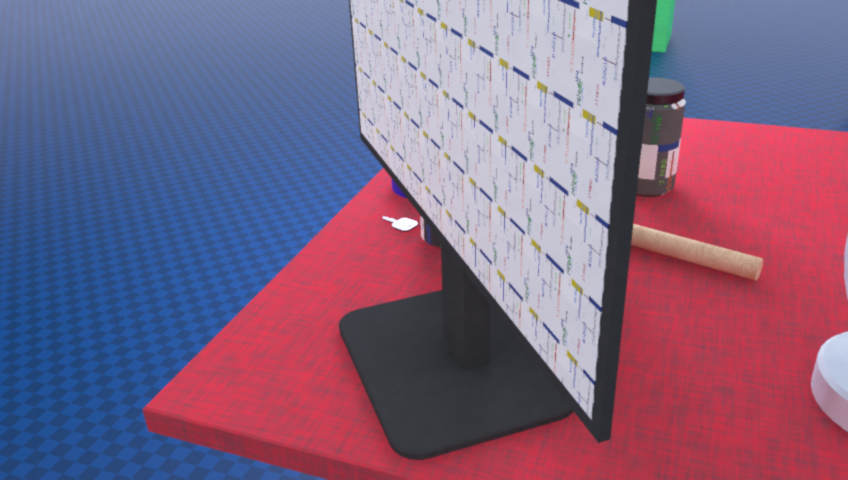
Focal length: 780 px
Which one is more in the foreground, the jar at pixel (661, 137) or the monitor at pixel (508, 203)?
monitor

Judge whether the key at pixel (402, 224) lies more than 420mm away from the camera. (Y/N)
Y

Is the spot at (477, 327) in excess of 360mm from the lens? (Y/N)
Y

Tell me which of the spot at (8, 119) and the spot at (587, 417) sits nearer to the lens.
spot at (587, 417)

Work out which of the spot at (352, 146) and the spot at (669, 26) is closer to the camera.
spot at (352, 146)

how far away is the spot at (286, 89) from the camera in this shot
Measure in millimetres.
3400

